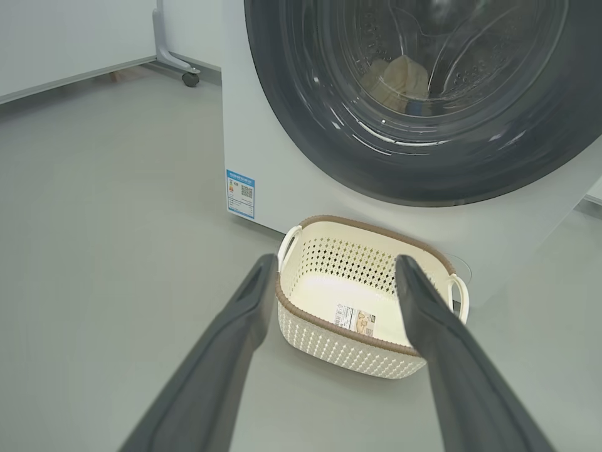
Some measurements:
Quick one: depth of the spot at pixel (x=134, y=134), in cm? 92.4 cm
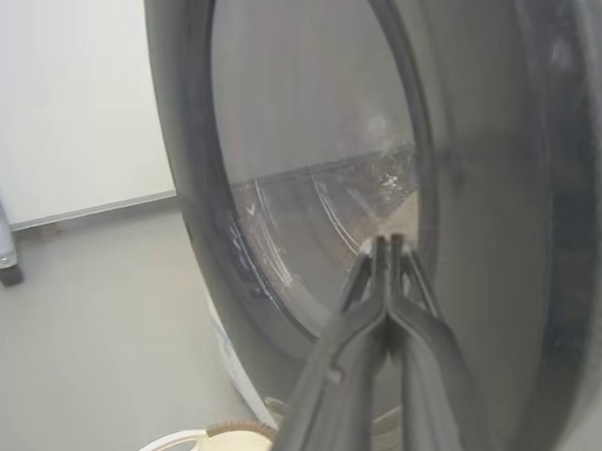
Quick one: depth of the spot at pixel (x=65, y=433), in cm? 66.0 cm
